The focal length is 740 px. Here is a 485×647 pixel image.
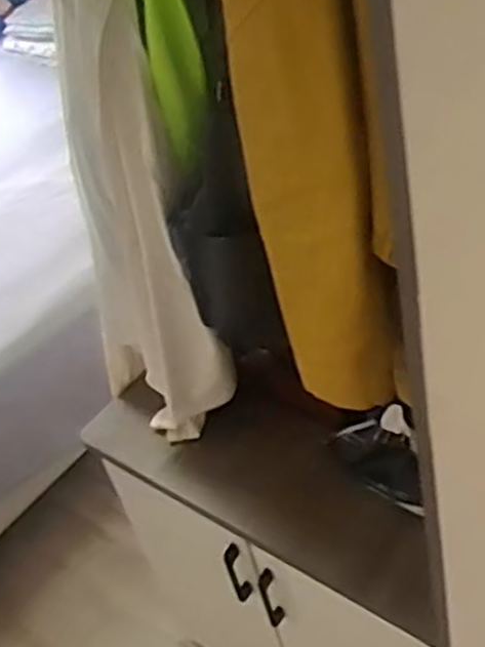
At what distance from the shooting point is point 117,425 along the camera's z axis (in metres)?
1.154

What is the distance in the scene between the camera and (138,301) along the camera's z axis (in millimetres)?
970

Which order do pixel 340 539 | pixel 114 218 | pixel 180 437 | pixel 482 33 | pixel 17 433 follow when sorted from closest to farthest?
pixel 482 33 → pixel 114 218 → pixel 340 539 → pixel 180 437 → pixel 17 433

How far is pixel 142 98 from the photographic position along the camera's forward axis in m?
0.771

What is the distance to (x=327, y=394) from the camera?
74.7 cm

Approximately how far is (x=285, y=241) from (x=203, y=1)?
0.851 feet

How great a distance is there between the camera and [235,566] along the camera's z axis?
1.106 meters

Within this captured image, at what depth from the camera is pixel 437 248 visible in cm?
65.6

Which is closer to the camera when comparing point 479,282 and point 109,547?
point 479,282

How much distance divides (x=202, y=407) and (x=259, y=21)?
612 millimetres

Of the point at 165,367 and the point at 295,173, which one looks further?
the point at 165,367

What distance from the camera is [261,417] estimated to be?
3.552 feet

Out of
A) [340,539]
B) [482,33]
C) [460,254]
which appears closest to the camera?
[482,33]

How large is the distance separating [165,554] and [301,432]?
2.314 ft

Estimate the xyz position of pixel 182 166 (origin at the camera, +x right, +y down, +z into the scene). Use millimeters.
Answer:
(-68, -177, 819)

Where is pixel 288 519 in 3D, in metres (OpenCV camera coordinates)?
(0.063, 0.254, 1.030)

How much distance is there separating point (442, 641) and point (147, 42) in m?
0.683

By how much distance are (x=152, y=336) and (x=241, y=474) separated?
0.764ft

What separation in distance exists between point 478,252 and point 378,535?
16.83 inches

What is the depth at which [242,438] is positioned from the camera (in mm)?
1085

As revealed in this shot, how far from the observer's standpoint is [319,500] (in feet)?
3.329

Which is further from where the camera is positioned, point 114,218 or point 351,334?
point 114,218

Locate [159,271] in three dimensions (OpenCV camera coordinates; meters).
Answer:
(-0.101, -0.066, 0.907)
